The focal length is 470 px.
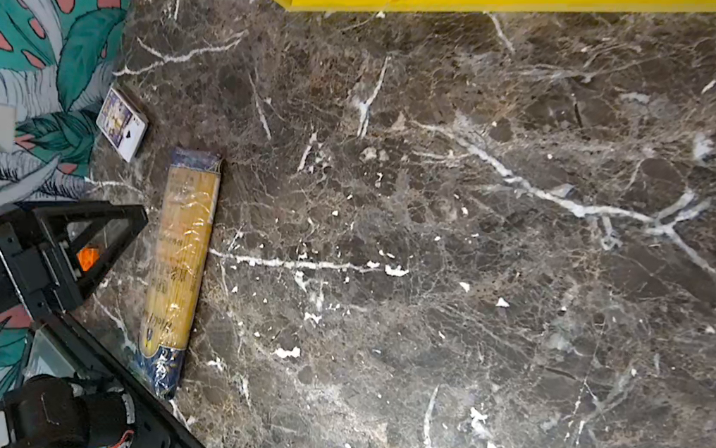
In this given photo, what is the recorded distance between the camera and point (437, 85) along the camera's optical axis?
0.415 metres

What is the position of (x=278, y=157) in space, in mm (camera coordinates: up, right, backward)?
(65, -87, -493)

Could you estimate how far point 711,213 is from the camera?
1.056 ft

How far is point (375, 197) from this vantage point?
1.406ft

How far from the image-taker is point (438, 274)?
39.4 centimetres

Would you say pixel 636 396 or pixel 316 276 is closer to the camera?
pixel 636 396

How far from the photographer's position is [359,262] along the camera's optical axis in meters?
0.429

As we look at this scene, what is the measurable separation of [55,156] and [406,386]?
644 mm

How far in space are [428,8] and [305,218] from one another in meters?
0.203

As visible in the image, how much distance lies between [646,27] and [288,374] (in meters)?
0.374

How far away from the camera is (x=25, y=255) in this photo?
270mm

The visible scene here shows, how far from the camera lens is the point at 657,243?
13.05 inches

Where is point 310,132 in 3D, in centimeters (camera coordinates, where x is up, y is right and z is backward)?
(8.5, -5.1, -47.5)

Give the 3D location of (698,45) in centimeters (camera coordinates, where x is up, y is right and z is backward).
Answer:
(10.2, 20.2, -33.4)

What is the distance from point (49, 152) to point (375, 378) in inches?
24.33

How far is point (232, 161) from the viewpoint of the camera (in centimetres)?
52.6

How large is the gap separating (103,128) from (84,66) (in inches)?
5.32

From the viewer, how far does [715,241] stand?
0.319 meters

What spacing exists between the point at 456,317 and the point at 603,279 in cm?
9.9

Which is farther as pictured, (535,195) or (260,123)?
(260,123)

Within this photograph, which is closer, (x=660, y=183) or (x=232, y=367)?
(x=660, y=183)

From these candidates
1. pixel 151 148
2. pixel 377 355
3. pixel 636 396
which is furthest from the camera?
pixel 151 148

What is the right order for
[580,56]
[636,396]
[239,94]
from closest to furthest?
1. [636,396]
2. [580,56]
3. [239,94]
